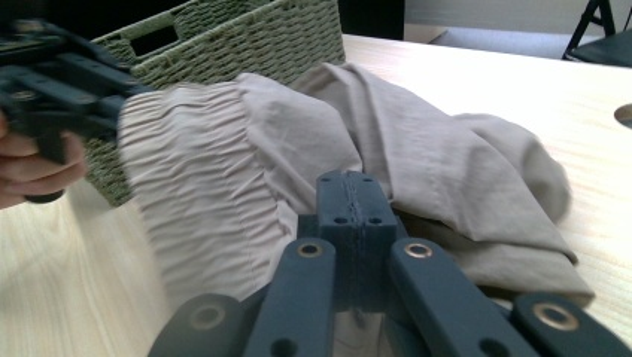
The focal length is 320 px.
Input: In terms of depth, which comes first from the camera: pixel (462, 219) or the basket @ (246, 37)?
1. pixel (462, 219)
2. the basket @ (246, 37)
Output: 1. pixel (462, 219)
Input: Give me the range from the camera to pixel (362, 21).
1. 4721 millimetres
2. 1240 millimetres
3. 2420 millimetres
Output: 2. 1240 millimetres
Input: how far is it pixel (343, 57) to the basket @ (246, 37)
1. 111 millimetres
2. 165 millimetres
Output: 2. 165 millimetres
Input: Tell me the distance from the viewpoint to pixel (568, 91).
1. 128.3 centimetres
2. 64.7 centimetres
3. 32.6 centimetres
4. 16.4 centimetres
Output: 3. 32.6 centimetres
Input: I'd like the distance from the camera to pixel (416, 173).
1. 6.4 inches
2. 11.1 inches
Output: 1. 6.4 inches
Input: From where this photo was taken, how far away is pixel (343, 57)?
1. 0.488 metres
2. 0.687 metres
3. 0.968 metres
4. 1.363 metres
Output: 1. 0.488 metres
